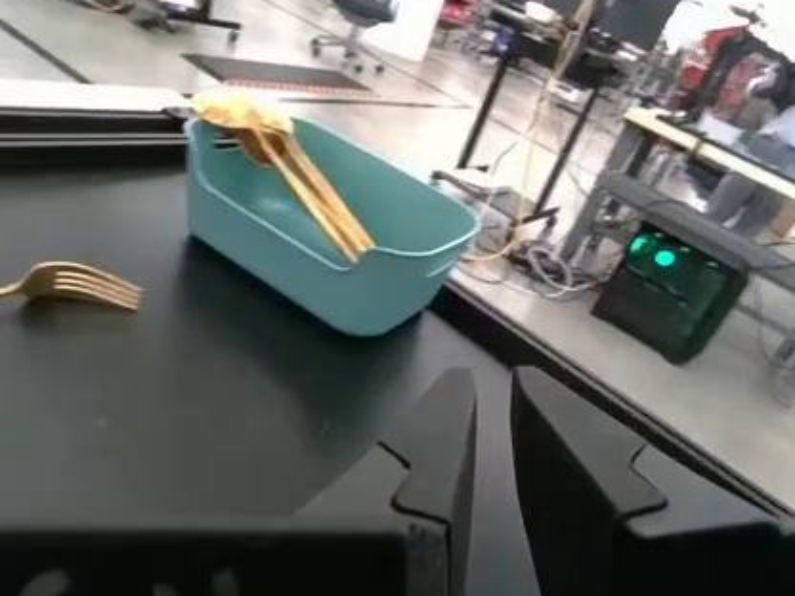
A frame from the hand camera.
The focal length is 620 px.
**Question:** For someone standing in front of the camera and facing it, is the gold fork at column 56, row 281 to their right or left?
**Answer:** right

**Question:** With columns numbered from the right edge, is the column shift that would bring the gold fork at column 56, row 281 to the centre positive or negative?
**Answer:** negative

